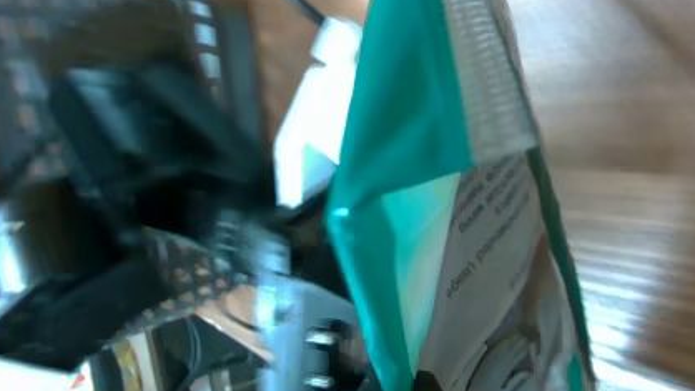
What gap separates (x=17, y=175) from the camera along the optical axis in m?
0.274

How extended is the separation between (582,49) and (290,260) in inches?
8.20

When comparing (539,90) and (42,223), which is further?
(539,90)

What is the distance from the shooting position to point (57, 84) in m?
0.217

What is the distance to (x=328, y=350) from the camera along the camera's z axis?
0.633 ft

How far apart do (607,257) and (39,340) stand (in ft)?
0.963

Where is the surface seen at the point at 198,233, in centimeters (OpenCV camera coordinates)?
(-7.0, 1.8, 26.7)

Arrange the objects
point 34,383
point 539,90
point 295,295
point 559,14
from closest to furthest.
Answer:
point 295,295, point 34,383, point 559,14, point 539,90

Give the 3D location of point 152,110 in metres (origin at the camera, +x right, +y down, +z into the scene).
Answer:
(-0.080, -0.035, 0.231)

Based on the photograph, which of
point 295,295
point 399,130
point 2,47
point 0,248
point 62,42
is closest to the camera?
point 399,130

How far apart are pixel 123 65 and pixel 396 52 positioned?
0.160 m

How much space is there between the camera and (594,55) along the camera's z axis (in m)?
0.283

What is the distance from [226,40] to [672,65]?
47.5cm

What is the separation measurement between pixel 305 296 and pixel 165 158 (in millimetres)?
104

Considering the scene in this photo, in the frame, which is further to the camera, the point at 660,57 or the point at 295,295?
the point at 660,57

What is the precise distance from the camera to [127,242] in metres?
0.251

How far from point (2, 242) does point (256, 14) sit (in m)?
0.418

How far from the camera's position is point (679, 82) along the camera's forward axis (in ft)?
0.817

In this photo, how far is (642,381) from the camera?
0.970 ft

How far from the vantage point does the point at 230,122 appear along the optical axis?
25.8cm

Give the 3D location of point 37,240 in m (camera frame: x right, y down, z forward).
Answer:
(-0.131, 0.019, 0.242)

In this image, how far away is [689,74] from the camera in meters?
0.245

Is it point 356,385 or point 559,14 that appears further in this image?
point 559,14
